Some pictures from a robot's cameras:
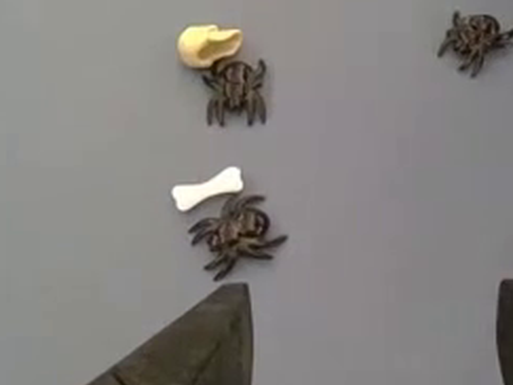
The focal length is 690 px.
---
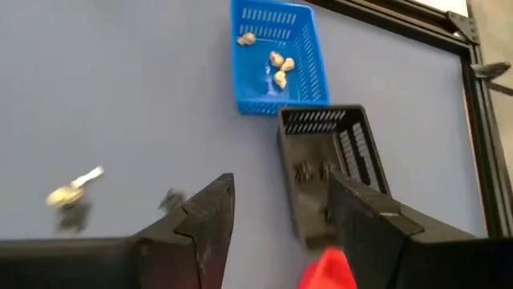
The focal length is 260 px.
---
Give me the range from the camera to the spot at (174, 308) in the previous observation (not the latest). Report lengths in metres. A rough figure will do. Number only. 0.23
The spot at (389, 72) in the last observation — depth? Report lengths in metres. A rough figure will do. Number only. 0.43
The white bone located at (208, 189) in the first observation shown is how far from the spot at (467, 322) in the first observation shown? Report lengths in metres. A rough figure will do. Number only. 0.10
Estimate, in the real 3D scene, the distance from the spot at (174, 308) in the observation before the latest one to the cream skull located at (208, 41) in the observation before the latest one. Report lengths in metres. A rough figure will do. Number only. 0.10
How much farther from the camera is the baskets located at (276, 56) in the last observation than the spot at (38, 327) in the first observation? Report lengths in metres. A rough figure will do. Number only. 0.14
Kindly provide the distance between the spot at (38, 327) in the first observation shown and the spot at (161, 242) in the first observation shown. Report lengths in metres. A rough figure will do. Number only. 0.05
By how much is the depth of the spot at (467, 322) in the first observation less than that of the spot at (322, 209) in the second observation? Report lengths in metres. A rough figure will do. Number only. 0.10
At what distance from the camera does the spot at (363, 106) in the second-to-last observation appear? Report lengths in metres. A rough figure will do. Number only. 0.26
